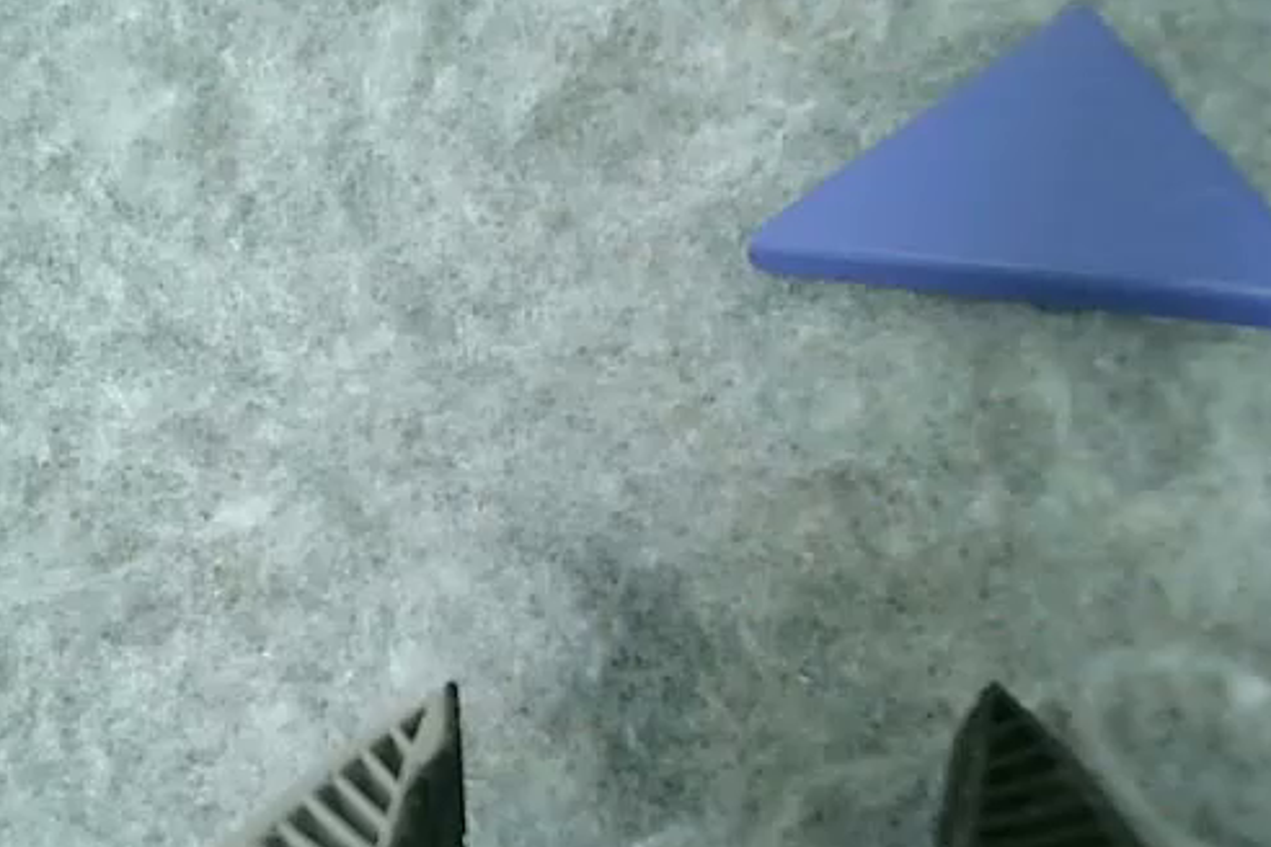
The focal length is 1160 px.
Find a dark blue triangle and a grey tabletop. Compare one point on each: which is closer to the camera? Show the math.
Dark blue triangle: at (1068, 171), depth ≈ 12.6 cm
Grey tabletop: at (138, 342), depth ≈ 17.1 cm
Depths: 12.6 < 17.1
Closer to the camera: dark blue triangle
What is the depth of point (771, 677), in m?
0.137
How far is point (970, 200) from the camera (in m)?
0.129
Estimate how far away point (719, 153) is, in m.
0.147
